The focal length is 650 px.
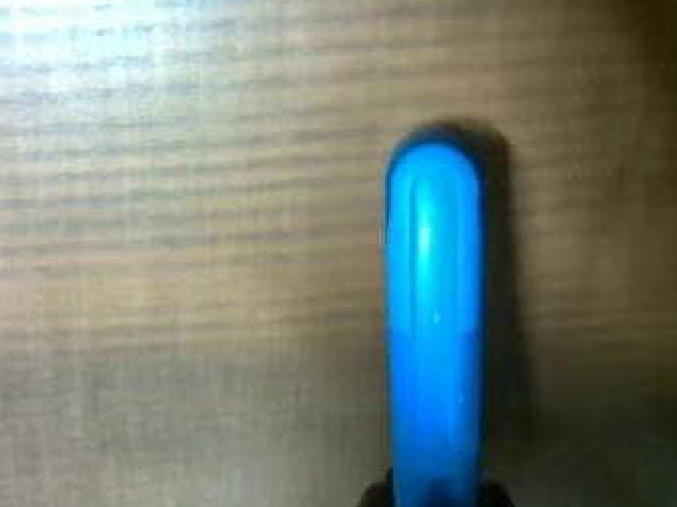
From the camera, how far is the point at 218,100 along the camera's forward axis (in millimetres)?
73

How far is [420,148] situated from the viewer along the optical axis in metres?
0.067

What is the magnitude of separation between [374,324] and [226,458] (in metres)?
0.033

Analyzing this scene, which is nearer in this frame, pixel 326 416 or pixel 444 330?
pixel 444 330

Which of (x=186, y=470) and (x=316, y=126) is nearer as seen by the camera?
(x=316, y=126)

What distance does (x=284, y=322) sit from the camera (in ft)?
0.281

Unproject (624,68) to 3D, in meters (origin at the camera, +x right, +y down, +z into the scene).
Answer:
(0.030, -0.020, 0.066)

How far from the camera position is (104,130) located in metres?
0.075

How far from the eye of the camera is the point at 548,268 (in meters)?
0.078

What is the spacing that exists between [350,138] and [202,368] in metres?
0.038

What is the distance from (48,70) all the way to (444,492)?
6.3 cm

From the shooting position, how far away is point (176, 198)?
0.079 metres

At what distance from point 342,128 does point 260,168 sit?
1.0cm

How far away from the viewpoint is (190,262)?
8.2cm

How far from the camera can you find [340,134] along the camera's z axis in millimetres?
73

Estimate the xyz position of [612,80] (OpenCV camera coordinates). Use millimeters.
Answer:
(29, -19, 67)

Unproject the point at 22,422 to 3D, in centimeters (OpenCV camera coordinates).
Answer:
(-4.3, 2.4, 9.7)

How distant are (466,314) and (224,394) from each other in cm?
3.9

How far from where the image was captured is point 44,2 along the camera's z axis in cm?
6.9

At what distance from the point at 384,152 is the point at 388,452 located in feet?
0.152

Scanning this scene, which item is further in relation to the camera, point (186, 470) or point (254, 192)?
point (186, 470)
